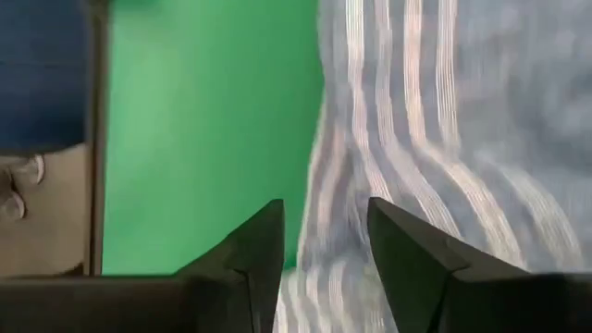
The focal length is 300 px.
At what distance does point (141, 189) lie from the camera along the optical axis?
0.811 ft

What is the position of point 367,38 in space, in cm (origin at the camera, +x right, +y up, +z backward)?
(4.1, 7.4, -17.0)

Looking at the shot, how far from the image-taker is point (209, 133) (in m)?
0.224

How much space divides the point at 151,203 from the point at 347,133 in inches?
6.79

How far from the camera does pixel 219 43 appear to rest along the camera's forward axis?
0.694 feet

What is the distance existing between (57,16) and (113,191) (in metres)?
0.266

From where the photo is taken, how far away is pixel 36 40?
0.357m

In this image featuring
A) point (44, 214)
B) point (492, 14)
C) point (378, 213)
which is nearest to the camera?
point (378, 213)

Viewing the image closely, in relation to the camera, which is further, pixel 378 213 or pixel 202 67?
pixel 202 67

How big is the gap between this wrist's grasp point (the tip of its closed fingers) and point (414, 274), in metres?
0.042

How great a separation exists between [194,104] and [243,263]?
0.608ft

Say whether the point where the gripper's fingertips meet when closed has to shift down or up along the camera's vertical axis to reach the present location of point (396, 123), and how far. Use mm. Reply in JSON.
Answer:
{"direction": "up", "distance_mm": 45}

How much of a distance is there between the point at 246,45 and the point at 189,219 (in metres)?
0.140

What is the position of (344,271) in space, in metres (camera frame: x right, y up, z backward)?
(0.032, -0.068, -0.196)

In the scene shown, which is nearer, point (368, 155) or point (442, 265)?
point (442, 265)

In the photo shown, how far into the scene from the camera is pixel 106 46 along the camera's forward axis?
232 mm

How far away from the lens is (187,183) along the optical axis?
9.27 inches

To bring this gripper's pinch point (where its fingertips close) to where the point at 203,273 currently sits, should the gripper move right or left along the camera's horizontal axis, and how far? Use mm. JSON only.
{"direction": "left", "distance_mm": 29}

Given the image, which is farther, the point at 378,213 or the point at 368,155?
the point at 368,155

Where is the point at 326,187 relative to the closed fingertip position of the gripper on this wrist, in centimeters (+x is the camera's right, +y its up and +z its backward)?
(0.9, 0.6, -8.0)

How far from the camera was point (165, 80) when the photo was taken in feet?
0.742

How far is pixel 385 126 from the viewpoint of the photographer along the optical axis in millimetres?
177

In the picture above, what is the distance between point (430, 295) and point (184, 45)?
222mm

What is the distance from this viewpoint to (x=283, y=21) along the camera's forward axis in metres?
0.199

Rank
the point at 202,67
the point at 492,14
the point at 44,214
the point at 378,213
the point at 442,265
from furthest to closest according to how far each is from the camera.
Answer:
the point at 44,214 → the point at 202,67 → the point at 492,14 → the point at 378,213 → the point at 442,265

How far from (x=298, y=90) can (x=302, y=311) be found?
0.155 meters

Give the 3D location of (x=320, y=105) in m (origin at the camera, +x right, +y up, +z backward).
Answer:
(0.017, 0.041, -0.201)
